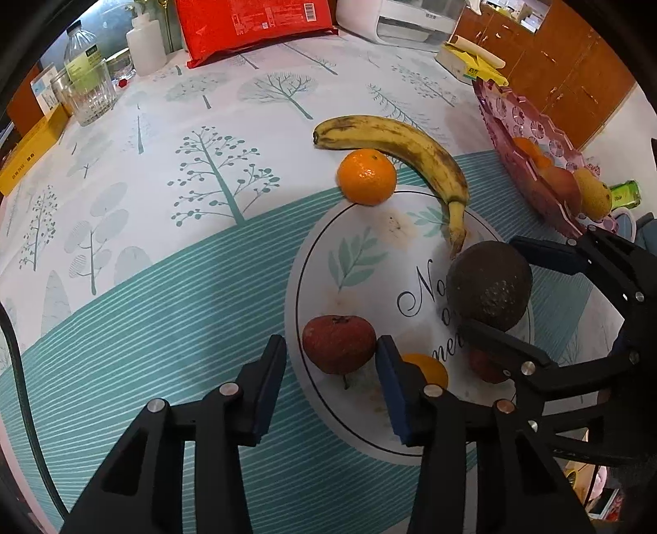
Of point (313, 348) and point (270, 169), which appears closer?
point (313, 348)

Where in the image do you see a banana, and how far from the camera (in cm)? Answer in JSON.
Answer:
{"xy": [407, 152], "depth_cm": 18.2}

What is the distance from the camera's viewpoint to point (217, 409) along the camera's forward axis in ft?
0.213

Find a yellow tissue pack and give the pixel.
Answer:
(468, 61)

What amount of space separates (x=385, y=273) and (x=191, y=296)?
12.3 cm

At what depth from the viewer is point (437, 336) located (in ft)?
0.492

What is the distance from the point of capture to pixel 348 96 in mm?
231

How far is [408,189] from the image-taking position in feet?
0.618

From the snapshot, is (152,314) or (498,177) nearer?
(152,314)

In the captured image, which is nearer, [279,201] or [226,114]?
[279,201]

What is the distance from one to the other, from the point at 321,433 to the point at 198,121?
283mm

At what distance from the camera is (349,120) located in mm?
173

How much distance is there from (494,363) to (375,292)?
88 millimetres

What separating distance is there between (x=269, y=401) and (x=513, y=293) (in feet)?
0.430

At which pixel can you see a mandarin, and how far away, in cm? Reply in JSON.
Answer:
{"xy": [366, 176], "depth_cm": 15.0}

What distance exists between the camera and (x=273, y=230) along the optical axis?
16.0cm

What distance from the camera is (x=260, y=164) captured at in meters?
0.179

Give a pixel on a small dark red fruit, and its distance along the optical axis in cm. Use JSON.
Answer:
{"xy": [338, 349], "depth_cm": 10.9}

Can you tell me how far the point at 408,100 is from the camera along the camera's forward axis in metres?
0.248

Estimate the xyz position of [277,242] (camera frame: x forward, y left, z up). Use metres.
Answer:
(0.158, 0.031, 0.023)

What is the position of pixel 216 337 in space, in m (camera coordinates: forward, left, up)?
(0.133, 0.064, -0.034)
